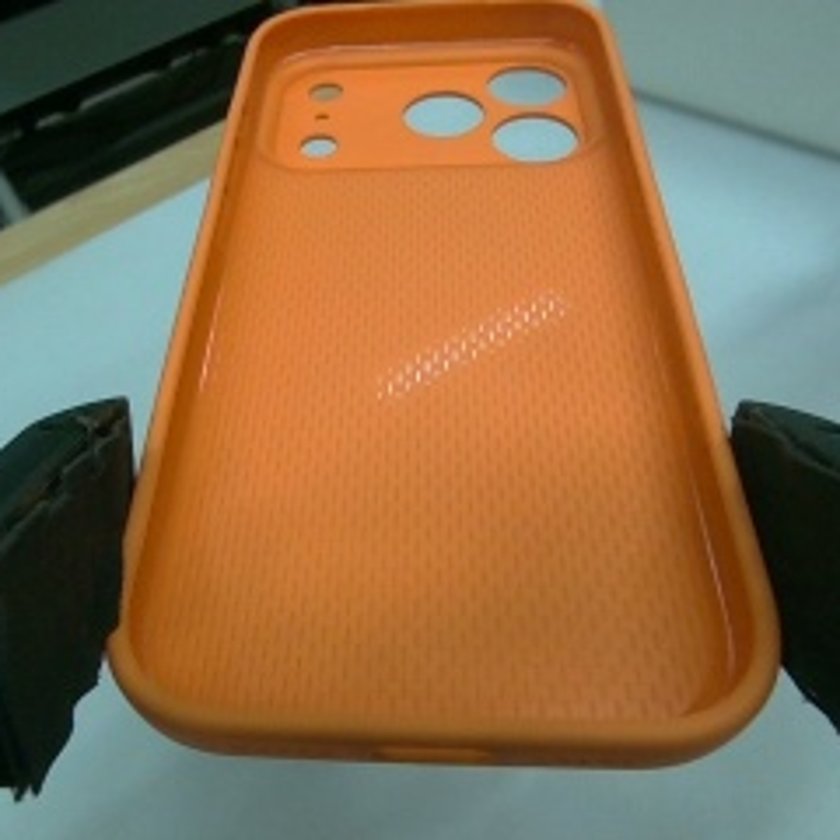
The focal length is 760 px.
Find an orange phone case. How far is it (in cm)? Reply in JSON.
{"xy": [446, 568], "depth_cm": 9.8}
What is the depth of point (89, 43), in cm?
152.5
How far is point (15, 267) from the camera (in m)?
0.422
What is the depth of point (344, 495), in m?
0.105
